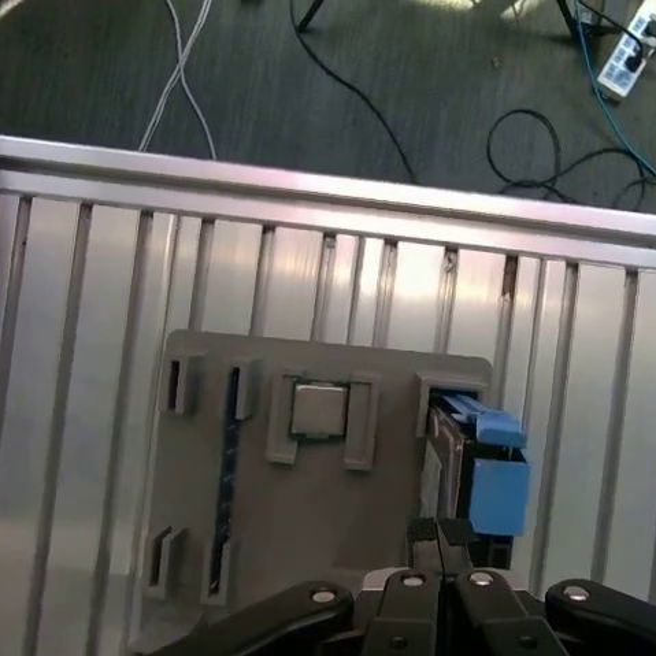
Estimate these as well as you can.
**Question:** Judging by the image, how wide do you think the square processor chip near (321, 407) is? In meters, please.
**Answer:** 0.032 m

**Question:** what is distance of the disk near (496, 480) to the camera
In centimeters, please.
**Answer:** 19.4 cm

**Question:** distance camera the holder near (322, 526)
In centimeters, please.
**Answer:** 34.0 cm

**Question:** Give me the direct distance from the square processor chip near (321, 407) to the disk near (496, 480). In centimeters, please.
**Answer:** 16.3 cm

